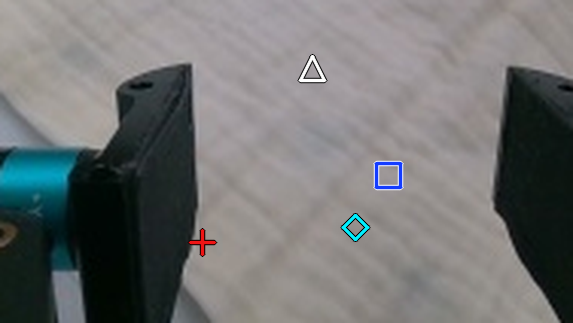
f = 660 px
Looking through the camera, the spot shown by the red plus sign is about 17 centimetres away.
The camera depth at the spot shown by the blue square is 18 centimetres.
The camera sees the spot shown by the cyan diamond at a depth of 17 centimetres.
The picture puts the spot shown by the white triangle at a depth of 20 centimetres.
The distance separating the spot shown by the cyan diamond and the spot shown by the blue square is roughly 2 centimetres.
